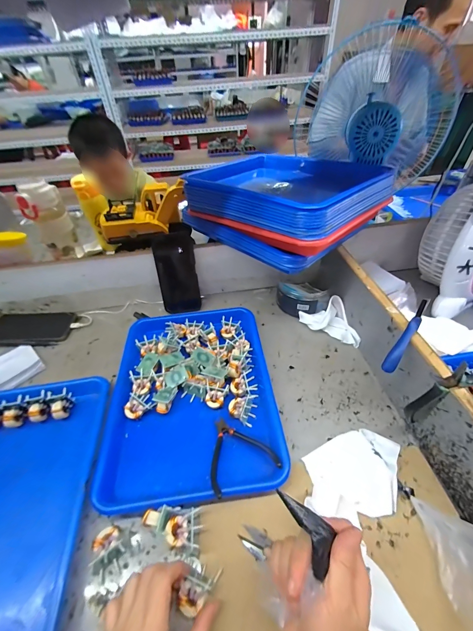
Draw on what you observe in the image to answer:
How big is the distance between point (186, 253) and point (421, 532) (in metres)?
0.550

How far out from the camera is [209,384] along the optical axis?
436mm

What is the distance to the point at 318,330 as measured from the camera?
1.752 feet

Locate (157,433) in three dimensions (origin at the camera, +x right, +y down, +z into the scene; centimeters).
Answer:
(-12.3, 18.4, 41.6)

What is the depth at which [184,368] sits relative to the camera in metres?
0.449

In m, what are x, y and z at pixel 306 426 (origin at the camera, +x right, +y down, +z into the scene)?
(0.106, 0.169, 0.407)

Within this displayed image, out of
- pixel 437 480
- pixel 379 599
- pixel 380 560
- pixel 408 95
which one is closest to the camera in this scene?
pixel 379 599

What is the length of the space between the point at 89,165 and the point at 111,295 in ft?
1.655

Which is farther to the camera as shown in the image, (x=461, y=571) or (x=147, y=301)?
(x=147, y=301)

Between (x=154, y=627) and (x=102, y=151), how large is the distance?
1.068 metres

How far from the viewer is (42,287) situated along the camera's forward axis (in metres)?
0.591

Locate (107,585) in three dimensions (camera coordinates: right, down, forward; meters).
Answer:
(-0.142, 0.297, 0.294)

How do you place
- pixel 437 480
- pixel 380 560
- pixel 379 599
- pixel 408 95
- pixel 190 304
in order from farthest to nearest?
1. pixel 408 95
2. pixel 190 304
3. pixel 437 480
4. pixel 380 560
5. pixel 379 599

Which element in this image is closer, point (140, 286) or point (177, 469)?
point (177, 469)

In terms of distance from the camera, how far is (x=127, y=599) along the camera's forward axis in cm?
25.5

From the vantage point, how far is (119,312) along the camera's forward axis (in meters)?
0.624

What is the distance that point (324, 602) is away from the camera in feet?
0.667

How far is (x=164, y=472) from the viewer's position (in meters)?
0.375

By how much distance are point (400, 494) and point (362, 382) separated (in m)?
0.163

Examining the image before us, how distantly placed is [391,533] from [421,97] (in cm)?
142.0

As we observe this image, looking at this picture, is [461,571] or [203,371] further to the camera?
[203,371]

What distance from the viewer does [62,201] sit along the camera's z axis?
0.668 meters

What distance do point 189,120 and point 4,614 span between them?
7.230 feet
